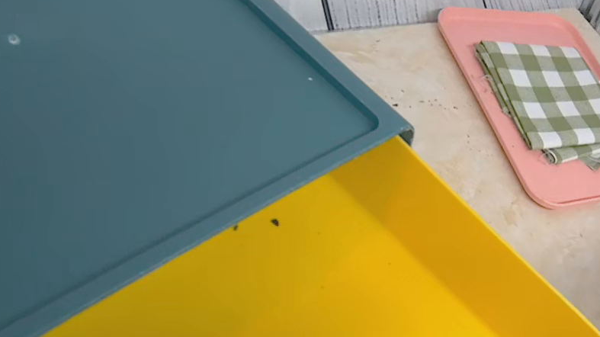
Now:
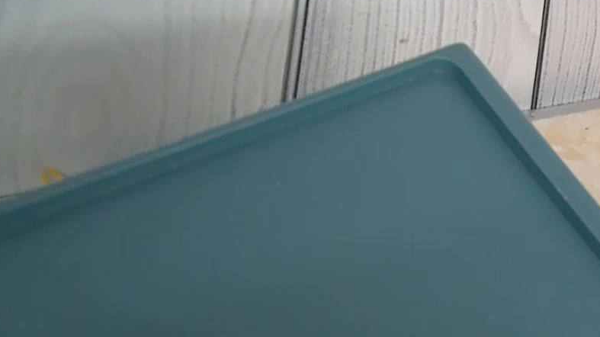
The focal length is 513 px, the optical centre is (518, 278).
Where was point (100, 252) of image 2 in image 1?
out of view
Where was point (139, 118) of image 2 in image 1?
out of view
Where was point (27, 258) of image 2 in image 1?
out of view
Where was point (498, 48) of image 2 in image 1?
out of view
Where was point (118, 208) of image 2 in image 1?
out of view
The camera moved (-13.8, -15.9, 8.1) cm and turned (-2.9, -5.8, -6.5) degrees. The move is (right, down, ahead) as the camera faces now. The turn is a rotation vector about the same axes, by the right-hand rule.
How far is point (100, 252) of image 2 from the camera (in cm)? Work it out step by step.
Same point in image 1: out of view, so can't triangulate
Depth by eye ≈ 12.6 cm
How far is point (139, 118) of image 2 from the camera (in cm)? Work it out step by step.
Same point in image 1: out of view, so can't triangulate
Depth by eye ≈ 31.2 cm
